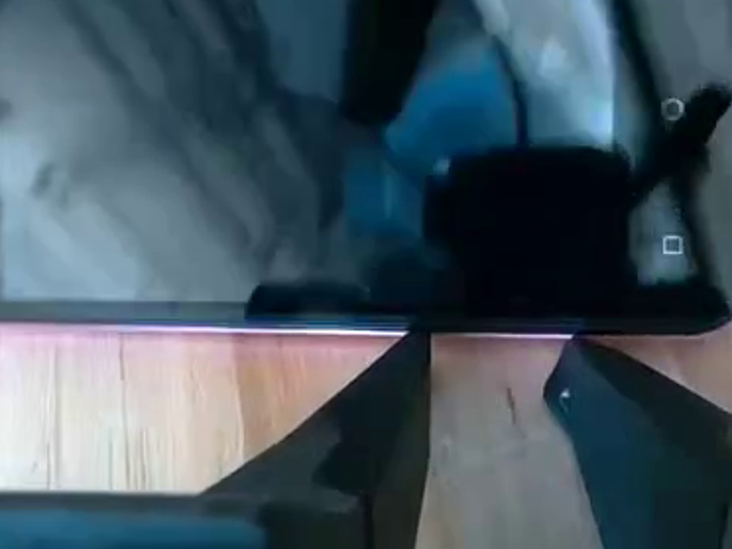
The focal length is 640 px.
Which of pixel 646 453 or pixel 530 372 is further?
pixel 530 372

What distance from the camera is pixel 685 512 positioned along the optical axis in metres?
0.062

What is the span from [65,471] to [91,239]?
3.6 centimetres

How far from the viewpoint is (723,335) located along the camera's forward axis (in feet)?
0.297

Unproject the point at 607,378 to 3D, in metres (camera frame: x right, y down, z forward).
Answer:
(0.033, 0.014, 0.083)

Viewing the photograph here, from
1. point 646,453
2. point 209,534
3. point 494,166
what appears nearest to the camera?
point 209,534

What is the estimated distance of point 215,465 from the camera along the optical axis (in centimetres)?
9.9

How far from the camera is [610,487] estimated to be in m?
0.082

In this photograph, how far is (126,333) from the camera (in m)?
0.111

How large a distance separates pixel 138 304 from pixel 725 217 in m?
0.091

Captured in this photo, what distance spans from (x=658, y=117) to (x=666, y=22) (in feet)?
0.045

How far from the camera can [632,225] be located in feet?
0.292

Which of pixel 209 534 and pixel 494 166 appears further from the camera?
pixel 494 166

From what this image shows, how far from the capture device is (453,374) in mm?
96

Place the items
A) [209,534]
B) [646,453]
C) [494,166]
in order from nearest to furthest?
[209,534], [646,453], [494,166]

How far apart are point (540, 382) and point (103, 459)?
0.067 metres

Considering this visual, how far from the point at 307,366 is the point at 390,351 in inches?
0.59

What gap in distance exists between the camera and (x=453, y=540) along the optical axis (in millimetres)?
86

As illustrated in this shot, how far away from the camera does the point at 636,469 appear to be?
73mm

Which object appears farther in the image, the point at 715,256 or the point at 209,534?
the point at 715,256

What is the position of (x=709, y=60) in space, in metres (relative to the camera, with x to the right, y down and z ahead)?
(0.049, -0.031, 0.085)

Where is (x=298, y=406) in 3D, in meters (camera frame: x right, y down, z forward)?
(-0.010, 0.020, 0.101)
